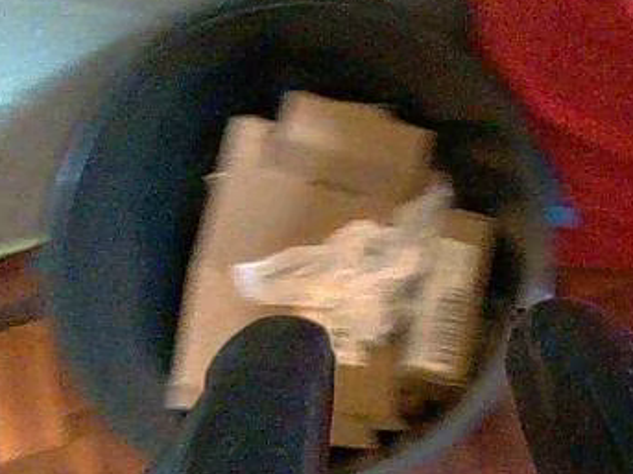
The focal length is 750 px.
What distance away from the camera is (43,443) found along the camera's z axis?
0.680m

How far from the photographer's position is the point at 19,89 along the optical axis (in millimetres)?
500

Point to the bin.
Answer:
(109,224)

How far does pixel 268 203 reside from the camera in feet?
1.578

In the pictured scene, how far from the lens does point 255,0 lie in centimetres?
46.4

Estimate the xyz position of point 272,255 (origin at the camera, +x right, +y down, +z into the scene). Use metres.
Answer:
(-0.027, 0.012, 0.478)

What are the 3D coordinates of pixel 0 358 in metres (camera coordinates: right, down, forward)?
(-0.279, 0.110, 0.701)

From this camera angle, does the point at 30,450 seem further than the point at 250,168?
Yes

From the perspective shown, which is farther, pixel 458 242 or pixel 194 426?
pixel 458 242

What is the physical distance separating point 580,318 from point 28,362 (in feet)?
2.219

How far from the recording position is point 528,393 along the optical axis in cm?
9.6

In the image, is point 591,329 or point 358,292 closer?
point 591,329

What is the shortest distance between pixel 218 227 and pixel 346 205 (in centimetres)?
8.0

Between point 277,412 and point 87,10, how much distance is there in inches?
16.46

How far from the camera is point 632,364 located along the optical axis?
0.239 ft

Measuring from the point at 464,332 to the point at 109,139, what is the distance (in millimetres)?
241

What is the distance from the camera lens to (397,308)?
45.8cm

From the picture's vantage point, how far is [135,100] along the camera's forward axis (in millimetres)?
473
